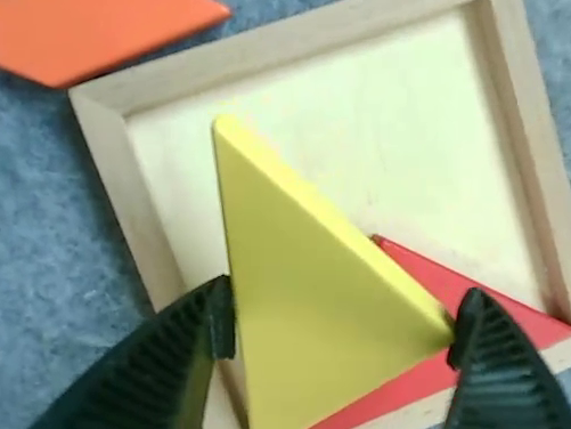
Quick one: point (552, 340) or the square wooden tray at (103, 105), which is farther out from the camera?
point (552, 340)
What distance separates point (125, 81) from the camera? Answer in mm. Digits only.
125
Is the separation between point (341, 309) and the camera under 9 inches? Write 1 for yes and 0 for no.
1
